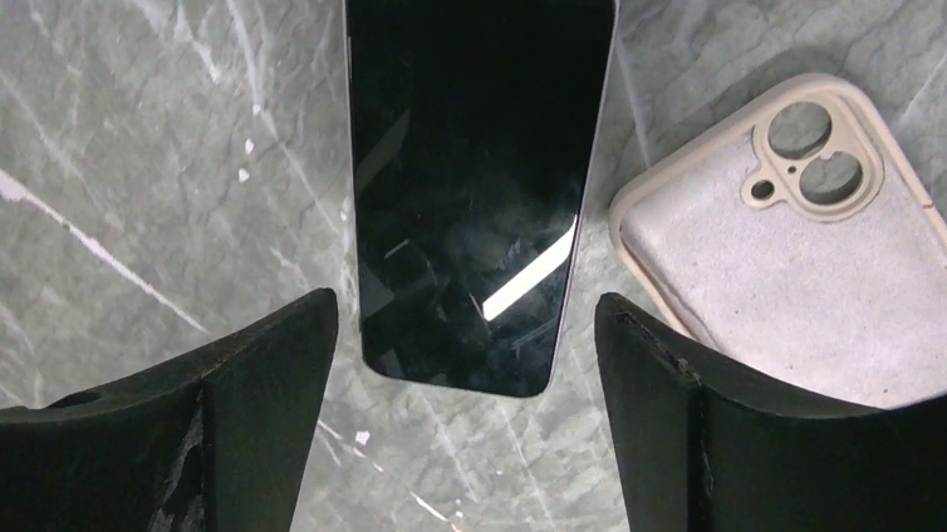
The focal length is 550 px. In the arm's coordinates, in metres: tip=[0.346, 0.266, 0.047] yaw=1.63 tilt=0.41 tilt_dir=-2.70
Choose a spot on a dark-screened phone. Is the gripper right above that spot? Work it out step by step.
Dark-screened phone: at (479, 173)
Spot straight below the gripper: (484, 248)
Error right in the picture: about -0.001 m
Error up in the picture: about 0.026 m
Picture right, in the arm's axes = (cos(yaw), sin(yaw)) = (cos(1.63), sin(1.63)) = (-0.059, 0.998)
Picture up, in the arm's axes = (-sin(yaw), cos(yaw)) = (-0.998, -0.059)
Move = error right * picture right + error up * picture up = -0.001 * (-0.059, 0.998) + 0.026 * (-0.998, -0.059) = (-0.026, -0.003) m
Goal = tip + move = (0.346, 0.266) + (-0.026, -0.003) = (0.320, 0.263) m
Distance to move = sqrt((-0.026)^2 + (-0.003)^2) = 0.026 m
Lined up (within 0.02 m)? 0.026 >= 0.02, so no
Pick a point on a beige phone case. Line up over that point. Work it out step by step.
Beige phone case: at (813, 274)
Spot straight below the gripper: (484, 248)
Error right in the picture: about 0.104 m
Error up in the picture: about -0.005 m
Picture right, in the arm's axes = (cos(yaw), sin(yaw)) = (cos(1.63), sin(1.63)) = (-0.059, 0.998)
Picture up, in the arm's axes = (-sin(yaw), cos(yaw)) = (-0.998, -0.059)
Move = error right * picture right + error up * picture up = 0.104 * (-0.059, 0.998) + (-0.005) * (-0.998, -0.059) = (-0.001, 0.104) m
Goal = tip + move = (0.346, 0.266) + (-0.001, 0.104) = (0.345, 0.370) m
Distance to move = sqrt((-0.001)^2 + 0.104^2) = 0.104 m
Lined up to begin with (within 0.02 m)? 0.104 >= 0.02, so no
